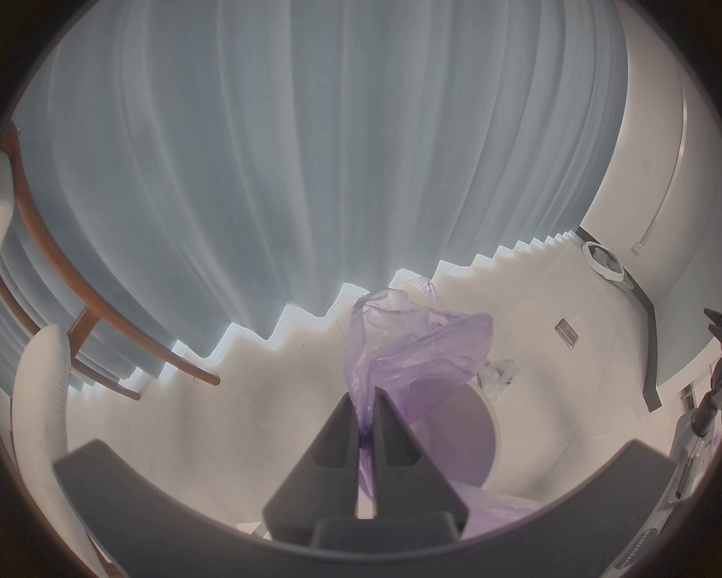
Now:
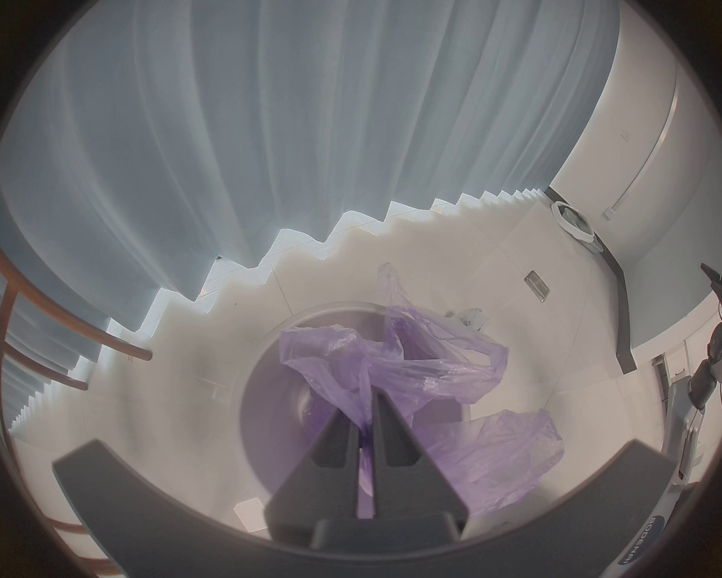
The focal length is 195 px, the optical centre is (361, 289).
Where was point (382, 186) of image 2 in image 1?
[431, 249]
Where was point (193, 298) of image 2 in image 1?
[266, 336]
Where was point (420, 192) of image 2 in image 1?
[463, 250]
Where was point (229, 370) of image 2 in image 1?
[296, 402]
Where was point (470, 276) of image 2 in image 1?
[504, 327]
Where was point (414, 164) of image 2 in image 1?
[457, 227]
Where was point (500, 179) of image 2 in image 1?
[532, 227]
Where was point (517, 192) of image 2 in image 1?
[549, 238]
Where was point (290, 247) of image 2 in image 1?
[349, 298]
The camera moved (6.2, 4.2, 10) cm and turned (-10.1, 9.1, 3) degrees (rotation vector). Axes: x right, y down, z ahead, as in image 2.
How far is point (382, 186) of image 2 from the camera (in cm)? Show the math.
Match in image 1: (431, 249)
Lens distortion: too large to triangulate
Estimated depth: about 50.9 cm
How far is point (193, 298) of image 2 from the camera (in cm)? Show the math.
Match in image 1: (266, 336)
Lens distortion: too large to triangulate
Estimated depth: about 38.4 cm
